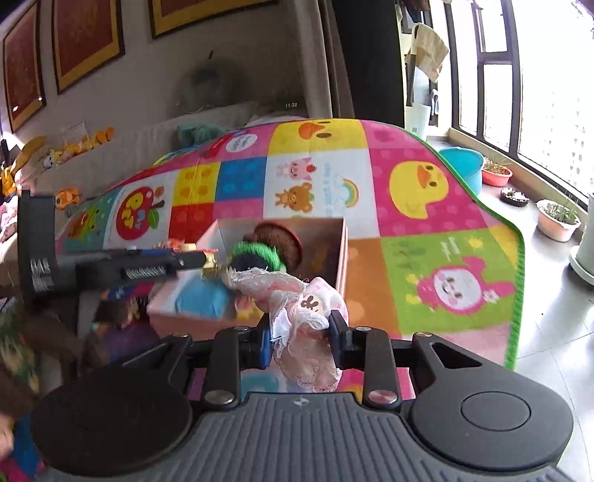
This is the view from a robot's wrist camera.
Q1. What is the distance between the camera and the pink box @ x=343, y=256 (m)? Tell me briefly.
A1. Measured from the camera, the pink box @ x=343, y=256 is 0.309 metres away.

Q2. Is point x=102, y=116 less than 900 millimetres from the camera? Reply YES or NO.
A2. NO

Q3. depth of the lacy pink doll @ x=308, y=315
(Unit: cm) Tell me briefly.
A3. The lacy pink doll @ x=308, y=315 has a depth from the camera of 12.1 centimetres.

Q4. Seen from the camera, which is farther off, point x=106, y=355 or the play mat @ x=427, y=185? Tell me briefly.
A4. Comparing the play mat @ x=427, y=185 and point x=106, y=355, the more distant object is the play mat @ x=427, y=185.

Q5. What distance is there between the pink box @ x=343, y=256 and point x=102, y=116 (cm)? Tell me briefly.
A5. The pink box @ x=343, y=256 and point x=102, y=116 are 183.2 centimetres apart.

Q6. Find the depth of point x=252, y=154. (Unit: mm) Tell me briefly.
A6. The depth of point x=252, y=154 is 545 millimetres.

